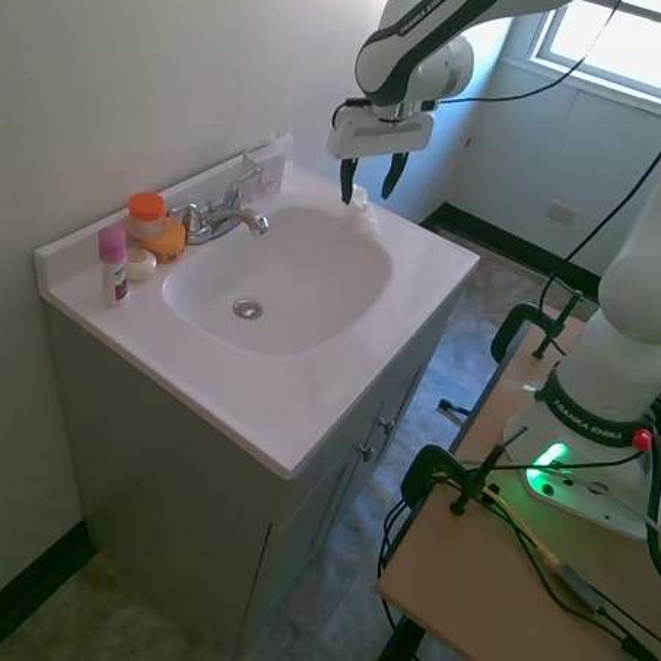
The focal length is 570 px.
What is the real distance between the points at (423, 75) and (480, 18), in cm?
12.6
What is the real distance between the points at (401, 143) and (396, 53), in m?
0.27
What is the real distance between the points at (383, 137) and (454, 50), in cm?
20.3
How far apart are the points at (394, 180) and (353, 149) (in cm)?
13.4
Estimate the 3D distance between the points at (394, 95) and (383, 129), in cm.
18.3
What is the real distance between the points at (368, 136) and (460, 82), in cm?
18.2
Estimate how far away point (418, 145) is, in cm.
103.7
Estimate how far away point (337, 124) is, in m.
0.95
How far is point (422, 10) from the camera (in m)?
0.72
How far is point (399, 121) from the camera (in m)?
0.97
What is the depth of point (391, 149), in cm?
101.8
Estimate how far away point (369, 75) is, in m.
0.80
